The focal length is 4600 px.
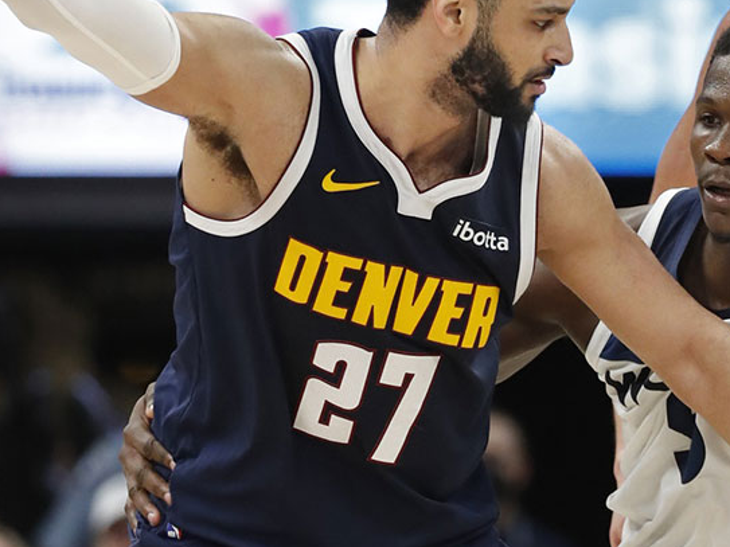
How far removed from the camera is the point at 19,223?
74.4 feet

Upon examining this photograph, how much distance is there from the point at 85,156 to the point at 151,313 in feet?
15.6

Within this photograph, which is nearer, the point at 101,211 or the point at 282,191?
the point at 282,191

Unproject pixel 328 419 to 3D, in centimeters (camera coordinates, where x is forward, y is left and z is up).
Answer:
(716, 6, -23)

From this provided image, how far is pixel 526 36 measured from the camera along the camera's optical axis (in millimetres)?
7158

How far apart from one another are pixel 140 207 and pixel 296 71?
14.2 m

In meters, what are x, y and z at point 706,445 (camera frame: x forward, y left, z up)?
(7.58, -0.56, -0.28)

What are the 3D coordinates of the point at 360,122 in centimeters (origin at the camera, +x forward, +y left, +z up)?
(715, 1, 23)

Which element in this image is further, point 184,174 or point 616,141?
point 616,141

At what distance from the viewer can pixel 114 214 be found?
2131cm

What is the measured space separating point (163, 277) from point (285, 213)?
1755 centimetres

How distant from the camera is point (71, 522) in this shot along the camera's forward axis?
1743 cm

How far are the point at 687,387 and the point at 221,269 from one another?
0.80 m

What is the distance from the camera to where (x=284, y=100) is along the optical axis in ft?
23.0

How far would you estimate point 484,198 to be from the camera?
726cm

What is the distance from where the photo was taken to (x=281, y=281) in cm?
706

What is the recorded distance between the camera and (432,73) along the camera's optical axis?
7222 millimetres

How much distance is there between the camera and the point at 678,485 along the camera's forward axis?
7.60 m

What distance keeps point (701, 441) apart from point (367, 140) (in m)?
0.85

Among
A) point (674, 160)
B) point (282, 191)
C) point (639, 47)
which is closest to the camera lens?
point (282, 191)

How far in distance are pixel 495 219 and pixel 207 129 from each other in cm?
57

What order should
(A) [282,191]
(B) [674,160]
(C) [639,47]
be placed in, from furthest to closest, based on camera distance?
(C) [639,47]
(B) [674,160]
(A) [282,191]

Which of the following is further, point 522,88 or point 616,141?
point 616,141
